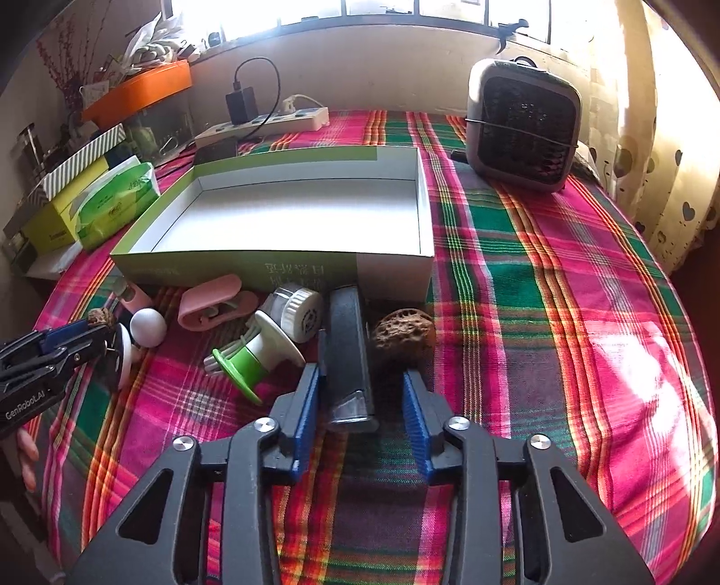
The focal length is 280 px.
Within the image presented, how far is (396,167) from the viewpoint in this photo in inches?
9.12

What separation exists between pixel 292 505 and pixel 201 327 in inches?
4.48

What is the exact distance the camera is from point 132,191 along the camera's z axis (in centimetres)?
23.9

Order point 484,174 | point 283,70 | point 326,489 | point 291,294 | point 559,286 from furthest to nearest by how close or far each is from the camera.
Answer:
point 283,70, point 484,174, point 559,286, point 291,294, point 326,489

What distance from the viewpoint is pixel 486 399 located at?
0.383 ft

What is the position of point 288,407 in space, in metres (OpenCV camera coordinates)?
(-0.024, 0.036, 0.088)

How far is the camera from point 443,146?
312mm

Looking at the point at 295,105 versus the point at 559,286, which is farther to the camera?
the point at 295,105

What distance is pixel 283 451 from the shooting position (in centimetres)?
7.1

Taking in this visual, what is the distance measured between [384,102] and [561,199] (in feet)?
1.340

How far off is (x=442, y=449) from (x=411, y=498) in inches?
1.71

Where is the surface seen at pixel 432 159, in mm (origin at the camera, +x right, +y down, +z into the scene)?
(85, -162, 277)

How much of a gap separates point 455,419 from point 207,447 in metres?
0.079

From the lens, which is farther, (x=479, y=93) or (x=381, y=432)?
(x=479, y=93)

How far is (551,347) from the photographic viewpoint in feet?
0.424

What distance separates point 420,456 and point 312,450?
5.5cm

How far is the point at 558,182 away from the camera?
0.677 ft

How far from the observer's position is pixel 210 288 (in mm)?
140

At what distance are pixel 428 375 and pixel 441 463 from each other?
0.208ft

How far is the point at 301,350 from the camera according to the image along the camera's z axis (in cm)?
14.0

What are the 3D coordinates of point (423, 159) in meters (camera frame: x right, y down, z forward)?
(0.074, -0.162, 0.278)

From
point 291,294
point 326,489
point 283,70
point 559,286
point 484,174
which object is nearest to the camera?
point 326,489

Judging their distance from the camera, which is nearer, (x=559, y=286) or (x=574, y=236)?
(x=559, y=286)
